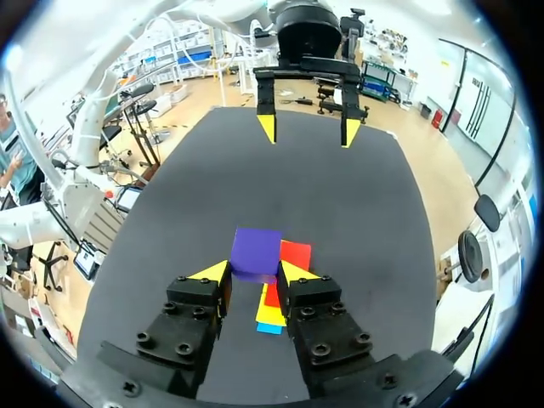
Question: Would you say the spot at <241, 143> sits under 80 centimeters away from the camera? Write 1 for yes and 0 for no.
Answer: 1

